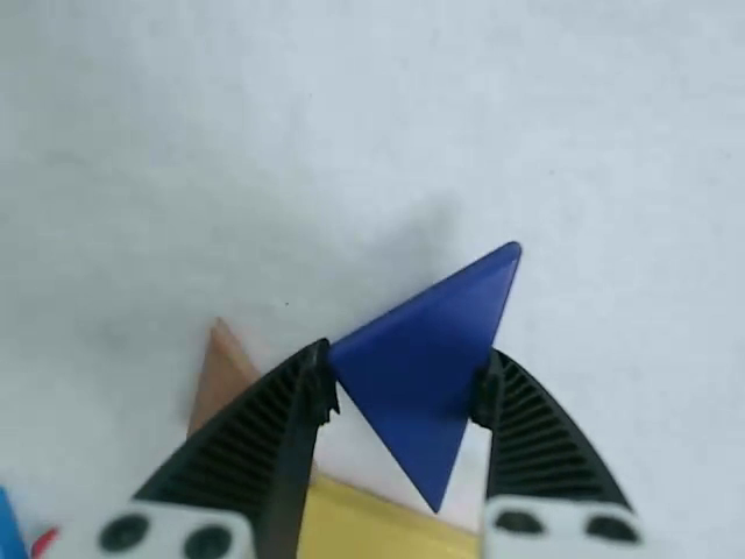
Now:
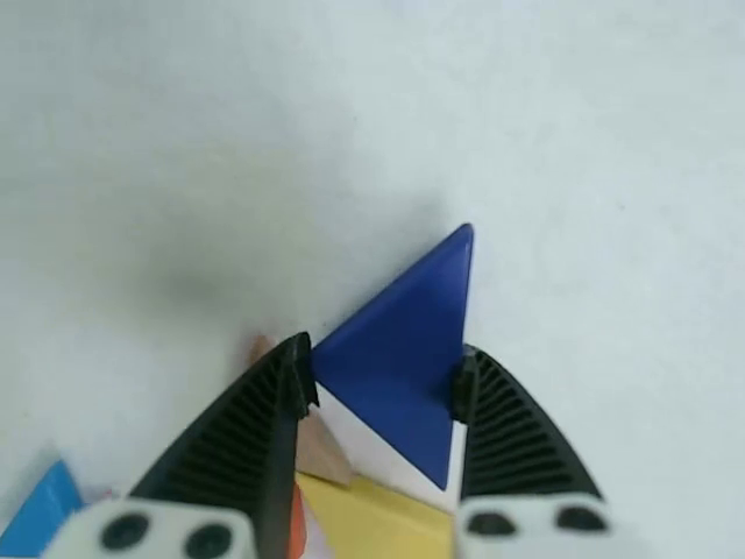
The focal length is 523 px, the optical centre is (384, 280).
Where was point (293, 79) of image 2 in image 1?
[248, 57]
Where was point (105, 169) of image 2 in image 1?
[65, 154]
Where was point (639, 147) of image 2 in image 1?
[565, 106]
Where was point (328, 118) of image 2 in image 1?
[282, 92]
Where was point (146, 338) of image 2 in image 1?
[103, 335]
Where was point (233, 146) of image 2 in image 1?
[192, 124]
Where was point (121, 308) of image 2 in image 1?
[77, 303]
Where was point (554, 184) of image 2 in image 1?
[495, 146]
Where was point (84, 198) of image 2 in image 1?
[43, 186]
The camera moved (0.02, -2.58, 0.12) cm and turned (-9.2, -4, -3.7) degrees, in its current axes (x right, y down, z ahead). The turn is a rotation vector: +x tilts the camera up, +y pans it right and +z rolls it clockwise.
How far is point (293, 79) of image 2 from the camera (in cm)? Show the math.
In image 1: (248, 57)
Lens distortion: small
Corrected for the turn = (248, 57) rotated by (9.2, 4, 3.7) degrees = (295, -54)
Shift in y = -54 - 79 = -133 px
Pixels from centre = -54 - 280 = -334 px
Depth = (focal length * move down - pixels from centre * move ahead) / shift = (523 * (-2.58) - (-334) * 0.12) / (-133) = (-1349.34 - (-40.08)) / (-133) = -1309.26 / (-133) = 9.8 cm
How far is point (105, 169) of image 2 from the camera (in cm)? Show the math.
In image 1: (65, 154)
Lens distortion: small
Corrected for the turn = (65, 154) rotated by (9.2, 4, 3.7) degrees = (109, 48)
Shift in y = 48 - 169 = -121 px
Pixels from centre = 48 - 280 = -232 px
Depth = (focal length * move down - pixels from centre * move ahead) / shift = (523 * (-2.58) - (-232) * 0.12) / (-121) = (-1349.34 - (-27.84)) / (-121) = -1321.5 / (-121) = 10.9 cm
